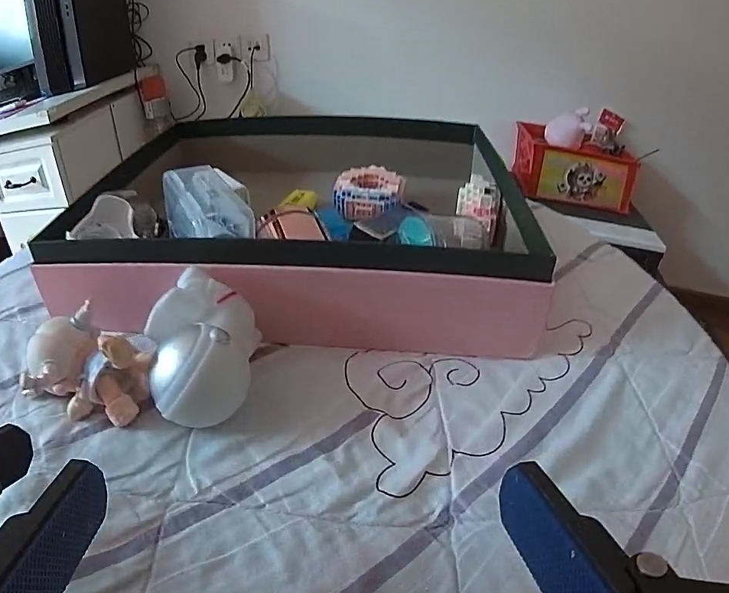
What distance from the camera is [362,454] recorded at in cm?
18.6

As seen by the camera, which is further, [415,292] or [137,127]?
[137,127]

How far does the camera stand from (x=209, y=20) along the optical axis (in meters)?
1.183

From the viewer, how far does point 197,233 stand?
0.250 m

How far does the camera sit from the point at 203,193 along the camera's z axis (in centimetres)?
25.7

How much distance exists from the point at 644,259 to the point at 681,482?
1.125 m

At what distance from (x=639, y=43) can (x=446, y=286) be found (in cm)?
141.0

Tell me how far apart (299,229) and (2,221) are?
3.986ft

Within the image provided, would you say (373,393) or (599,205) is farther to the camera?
(599,205)

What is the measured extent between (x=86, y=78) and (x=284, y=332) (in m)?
1.178

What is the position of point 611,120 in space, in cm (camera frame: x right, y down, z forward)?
(75.5, -53.3, 121.0)

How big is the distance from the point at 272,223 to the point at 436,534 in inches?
6.91

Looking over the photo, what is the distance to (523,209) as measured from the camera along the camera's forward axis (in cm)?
25.8

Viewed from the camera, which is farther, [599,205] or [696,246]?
[696,246]

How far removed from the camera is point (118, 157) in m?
1.141

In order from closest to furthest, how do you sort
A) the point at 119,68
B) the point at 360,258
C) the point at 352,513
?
1. the point at 352,513
2. the point at 360,258
3. the point at 119,68

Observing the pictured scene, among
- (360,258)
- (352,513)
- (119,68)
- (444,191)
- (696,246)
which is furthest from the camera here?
(696,246)

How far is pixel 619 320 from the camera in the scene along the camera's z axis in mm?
260

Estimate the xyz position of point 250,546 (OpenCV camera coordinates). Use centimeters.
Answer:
(-3.9, 8.9, 14.8)

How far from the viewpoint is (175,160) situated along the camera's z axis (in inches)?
15.65

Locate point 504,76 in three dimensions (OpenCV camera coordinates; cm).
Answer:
(42.0, -63.4, 122.2)

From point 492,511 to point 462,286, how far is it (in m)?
0.100

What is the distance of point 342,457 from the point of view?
18.4cm
